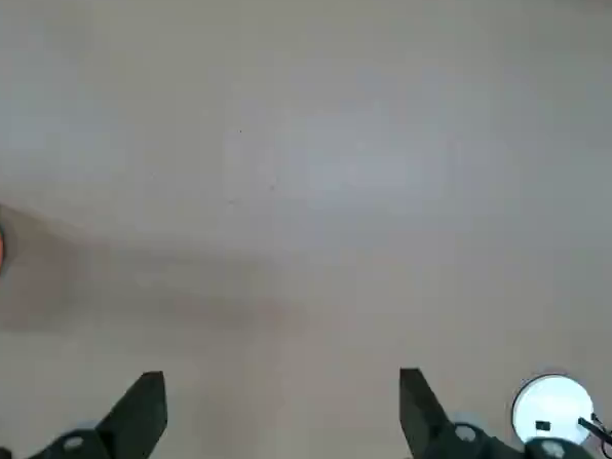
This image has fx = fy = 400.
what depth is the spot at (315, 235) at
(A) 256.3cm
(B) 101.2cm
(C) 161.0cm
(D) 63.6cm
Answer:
D
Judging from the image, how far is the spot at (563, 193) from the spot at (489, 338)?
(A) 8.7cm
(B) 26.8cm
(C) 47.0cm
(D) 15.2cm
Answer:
B
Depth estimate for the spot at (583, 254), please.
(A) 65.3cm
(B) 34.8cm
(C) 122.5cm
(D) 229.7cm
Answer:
A
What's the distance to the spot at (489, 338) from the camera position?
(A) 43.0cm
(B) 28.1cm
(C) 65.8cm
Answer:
C
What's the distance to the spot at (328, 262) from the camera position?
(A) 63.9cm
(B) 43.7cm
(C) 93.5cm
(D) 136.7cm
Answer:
A
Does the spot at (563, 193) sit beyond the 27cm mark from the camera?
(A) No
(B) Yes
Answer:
B
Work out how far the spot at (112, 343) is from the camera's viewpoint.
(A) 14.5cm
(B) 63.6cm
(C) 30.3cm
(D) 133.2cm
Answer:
B
